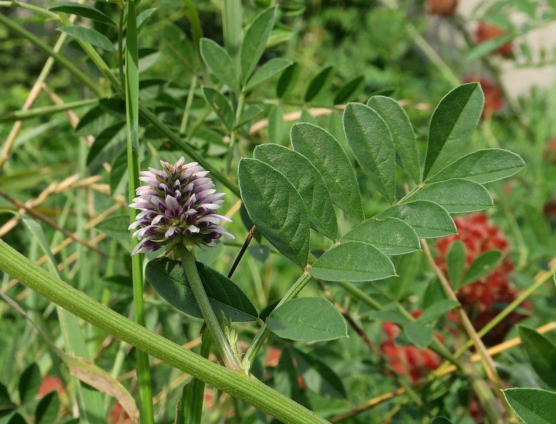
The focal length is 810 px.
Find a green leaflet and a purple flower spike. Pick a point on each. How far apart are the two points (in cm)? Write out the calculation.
Green leaflet: pixel (275, 209), depth ≈ 20.4 cm
Purple flower spike: pixel (177, 209), depth ≈ 20.4 cm
Difference across the image ≈ 2.5 cm
Depth difference = 20.4 - 20.4 = 0.0 cm
Distance = √(difference across the image² + depth difference²) = √(2.5² + 0.0²) = 2.5 cm
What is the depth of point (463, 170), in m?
0.232
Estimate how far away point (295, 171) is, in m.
0.210
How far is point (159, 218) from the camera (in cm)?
20.1
